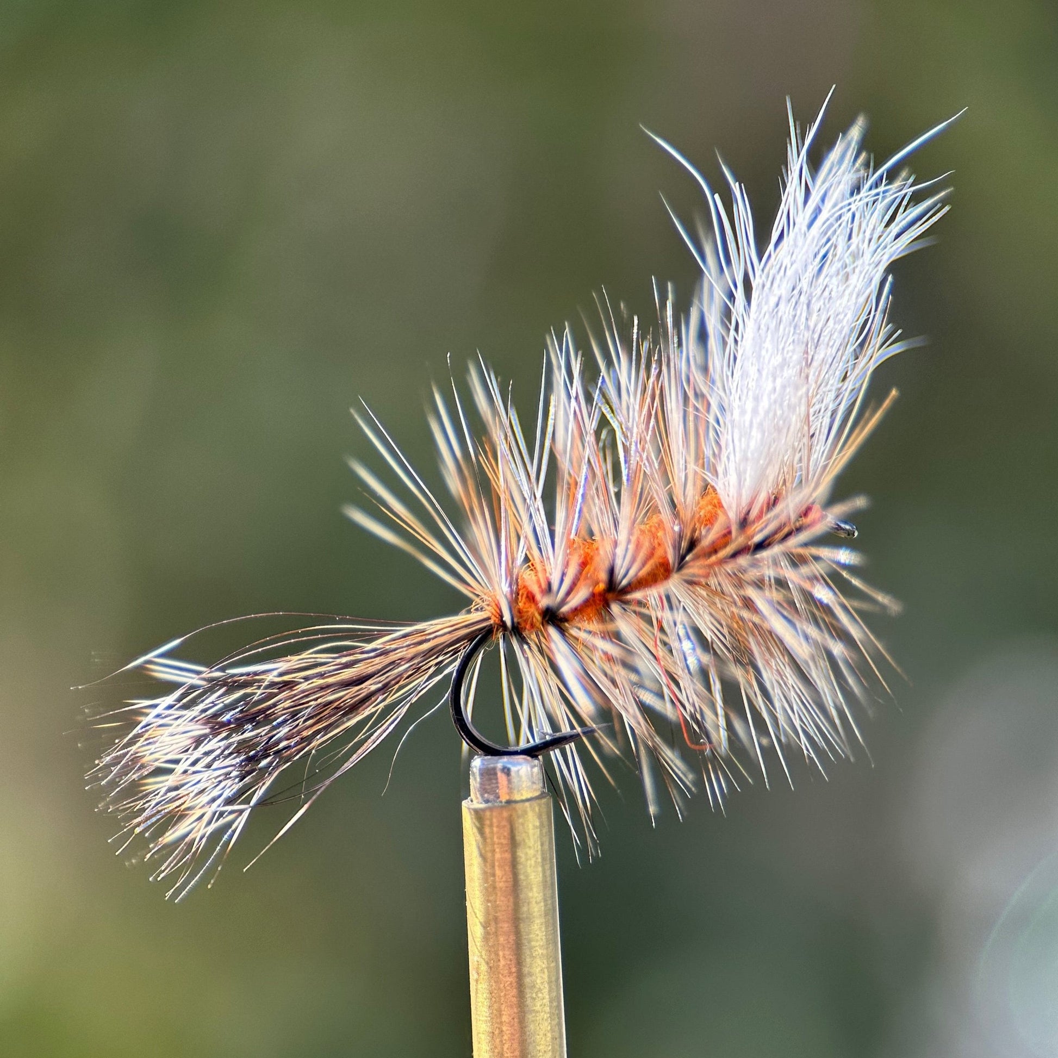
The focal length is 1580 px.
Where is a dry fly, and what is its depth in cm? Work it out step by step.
Location: (598, 546)
Endpoints: (154, 876), (940, 210)
Size in the image = √((940 - 154)² + (876 - 210)²) = 1030 px
Real size ≈ 3.8 cm
Depth = focal length × real size / size in the image = 1580 × 3.8 / 1030 = 5.8 cm
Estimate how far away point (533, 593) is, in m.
0.056
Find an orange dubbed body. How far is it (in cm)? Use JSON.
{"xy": [598, 568], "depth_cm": 5.6}
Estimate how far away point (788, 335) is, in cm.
5.7
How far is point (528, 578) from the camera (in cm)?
5.7
